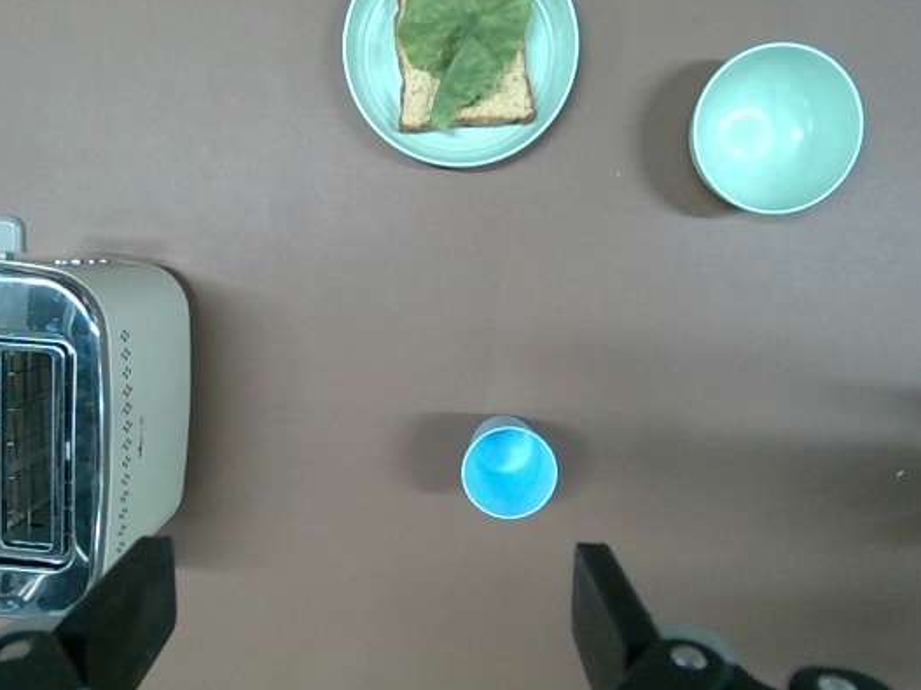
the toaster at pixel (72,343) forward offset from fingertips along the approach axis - 11.4 inches
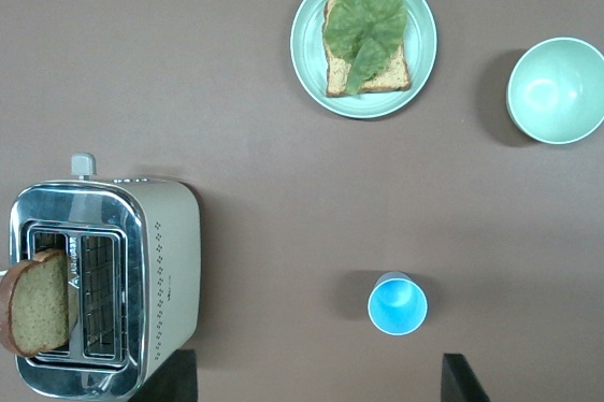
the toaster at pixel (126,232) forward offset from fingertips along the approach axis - 11.3 inches
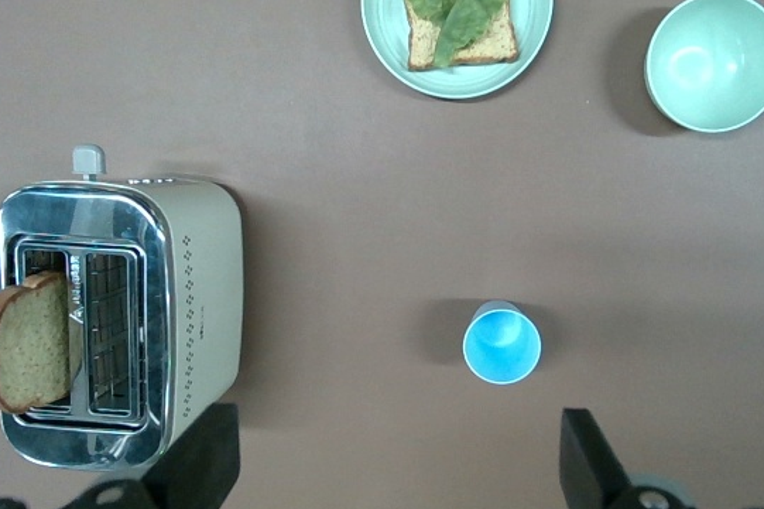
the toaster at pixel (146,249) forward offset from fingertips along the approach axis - 11.3 inches
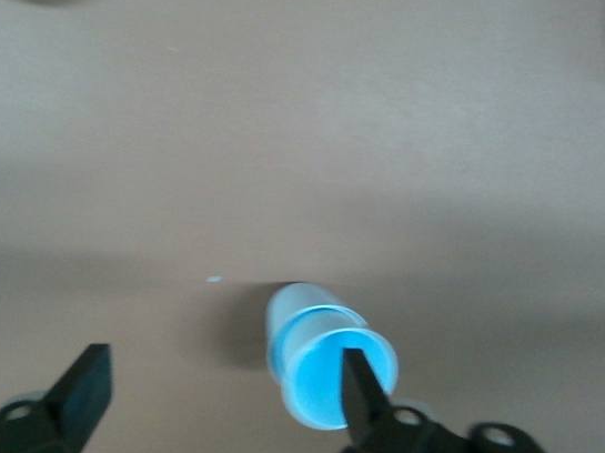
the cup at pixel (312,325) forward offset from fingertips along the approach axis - 5.1 inches
